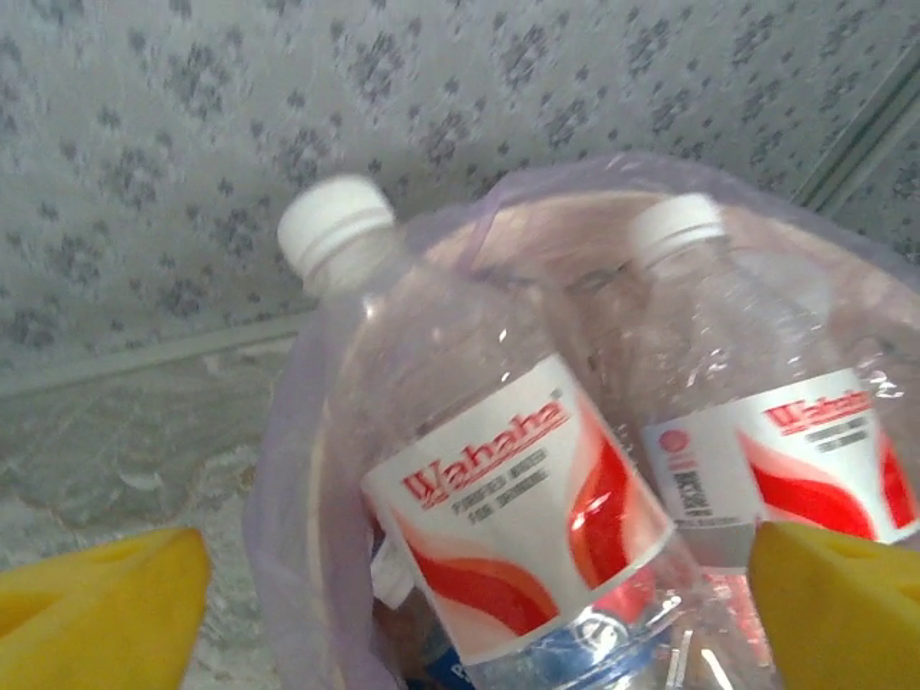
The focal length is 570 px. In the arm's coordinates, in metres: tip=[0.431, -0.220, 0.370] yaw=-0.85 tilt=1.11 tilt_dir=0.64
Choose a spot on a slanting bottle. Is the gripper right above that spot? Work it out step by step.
Slanting bottle: pixel (519, 513)
Going straight down, the gripper lands at: (445, 616)
Gap right in the picture ≈ 0.013 m
Gap up in the picture ≈ 0.016 m
Picture right, in the arm's axes = (cos(yaw), sin(yaw)) = (cos(-0.85), sin(-0.85)) = (0.660, -0.751)
Picture up, in the arm's axes = (-sin(yaw), cos(yaw)) = (0.751, 0.660)
Move = gap right × picture right + gap up × picture up = 0.013 × (0.660, -0.751) + 0.016 × (0.751, 0.660) = (0.021, 0.001) m
Goal = tip + move = (0.431, -0.220) + (0.021, 0.001) = (0.452, -0.219) m
Length of the move = √(0.021² + 0.001²) = 0.021 m
Lined up (within 0.02 m)? 0.021 ≥ 0.02, so no
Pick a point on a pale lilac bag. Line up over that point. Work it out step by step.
Pale lilac bag: pixel (557, 219)
Going straight down, the gripper lands at: (445, 616)
Gap right in the picture ≈ 0.039 m
Gap up in the picture ≈ 0.143 m
Picture right, in the arm's axes = (cos(yaw), sin(yaw)) = (cos(-0.85), sin(-0.85)) = (0.660, -0.751)
Picture up, in the arm's axes = (-sin(yaw), cos(yaw)) = (0.751, 0.660)
Move = gap right × picture right + gap up × picture up = 0.039 × (0.660, -0.751) + 0.143 × (0.751, 0.660) = (0.133, 0.065) m
Goal = tip + move = (0.431, -0.220) + (0.133, 0.065) = (0.564, -0.155) m
Length of the move = √(0.133² + 0.065²) = 0.148 m
Lined up before the move (within 0.02 m)? 0.148 ≥ 0.02, so no
